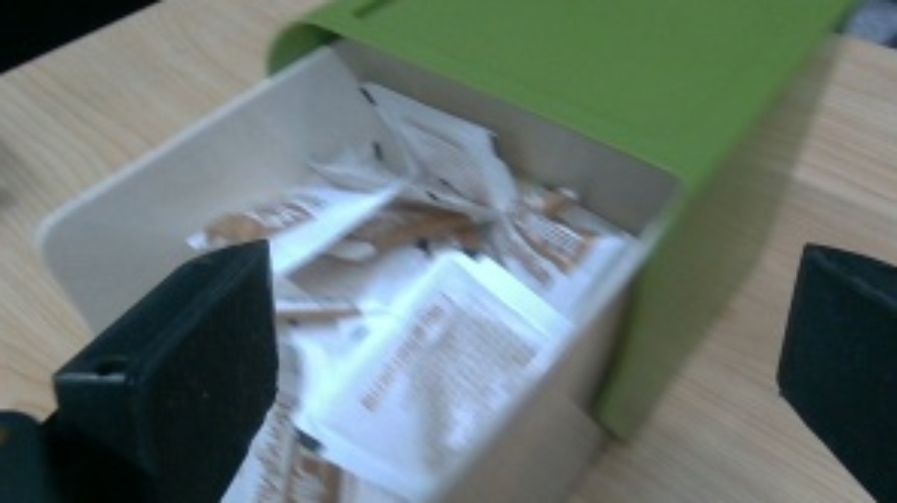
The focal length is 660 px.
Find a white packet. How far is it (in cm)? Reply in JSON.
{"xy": [434, 380], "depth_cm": 16.7}
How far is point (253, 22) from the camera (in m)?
0.49
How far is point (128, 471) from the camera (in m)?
0.06
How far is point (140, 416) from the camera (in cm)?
6.2
